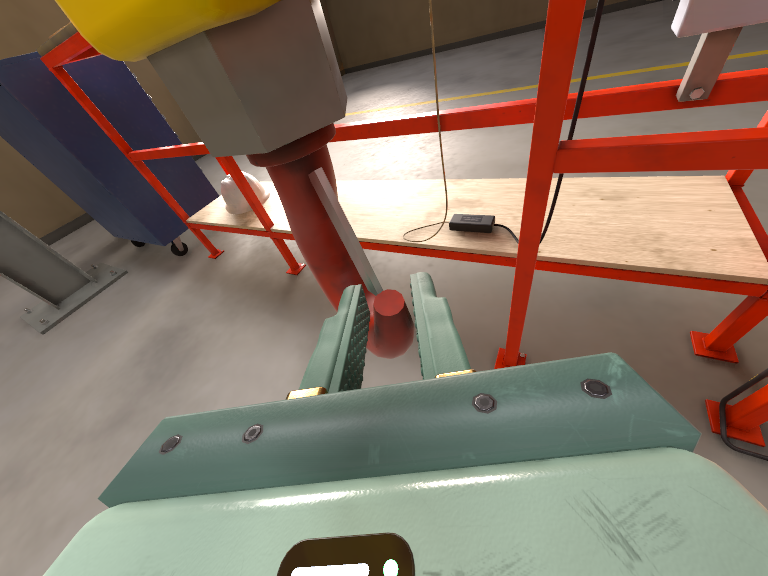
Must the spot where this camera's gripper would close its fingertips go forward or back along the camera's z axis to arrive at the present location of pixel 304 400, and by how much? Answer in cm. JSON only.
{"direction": "back", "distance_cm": 8.6}

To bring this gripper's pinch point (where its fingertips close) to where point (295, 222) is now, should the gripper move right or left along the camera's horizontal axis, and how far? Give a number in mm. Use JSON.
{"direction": "left", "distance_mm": 50}

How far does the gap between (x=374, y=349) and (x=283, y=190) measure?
0.096 metres

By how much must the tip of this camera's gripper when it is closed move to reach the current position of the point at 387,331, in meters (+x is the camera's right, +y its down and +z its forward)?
(-0.001, 0.017, -0.023)

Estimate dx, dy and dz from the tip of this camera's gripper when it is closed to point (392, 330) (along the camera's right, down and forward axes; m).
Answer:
(0.001, 0.016, -0.024)

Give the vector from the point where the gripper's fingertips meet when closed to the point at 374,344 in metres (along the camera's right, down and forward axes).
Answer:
(-0.008, 0.027, 0.000)

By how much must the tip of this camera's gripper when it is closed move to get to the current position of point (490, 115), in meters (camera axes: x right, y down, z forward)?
(0.198, -0.329, 0.373)

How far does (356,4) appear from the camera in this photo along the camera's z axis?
15.111ft

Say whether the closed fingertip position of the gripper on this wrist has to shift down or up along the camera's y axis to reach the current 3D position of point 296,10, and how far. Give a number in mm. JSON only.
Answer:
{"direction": "up", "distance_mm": 80}

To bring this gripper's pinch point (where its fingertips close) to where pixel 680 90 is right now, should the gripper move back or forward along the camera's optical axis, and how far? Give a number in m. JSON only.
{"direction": "forward", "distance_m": 0.238}

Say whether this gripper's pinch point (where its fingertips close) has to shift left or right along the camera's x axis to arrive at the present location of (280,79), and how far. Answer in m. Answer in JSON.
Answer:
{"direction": "left", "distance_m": 0.034}

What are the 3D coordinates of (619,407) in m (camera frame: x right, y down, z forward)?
(0.041, 0.021, 0.049)

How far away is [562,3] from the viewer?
0.269 m

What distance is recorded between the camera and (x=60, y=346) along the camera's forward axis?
1378mm

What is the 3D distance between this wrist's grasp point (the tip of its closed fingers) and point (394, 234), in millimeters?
784

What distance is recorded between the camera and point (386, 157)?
80.24 inches

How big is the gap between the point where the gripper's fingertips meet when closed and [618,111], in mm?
554

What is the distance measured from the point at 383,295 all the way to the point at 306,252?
0.257ft

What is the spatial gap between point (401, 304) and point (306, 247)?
0.084 meters

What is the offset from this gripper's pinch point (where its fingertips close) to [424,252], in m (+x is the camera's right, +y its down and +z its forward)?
(0.123, -0.114, 0.711)
